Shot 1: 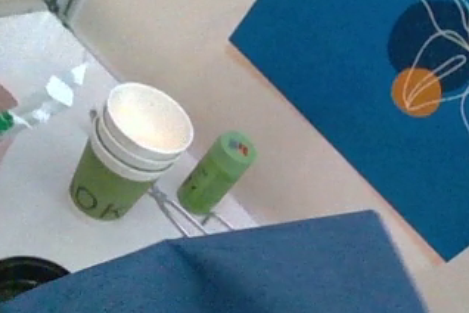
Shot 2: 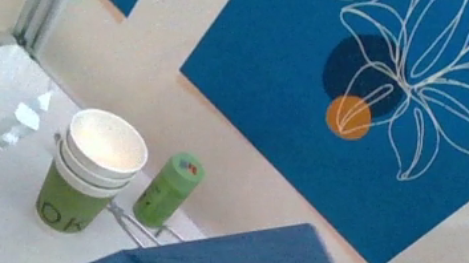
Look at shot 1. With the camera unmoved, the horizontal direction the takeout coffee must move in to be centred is right.
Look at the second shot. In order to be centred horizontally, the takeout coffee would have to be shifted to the right.
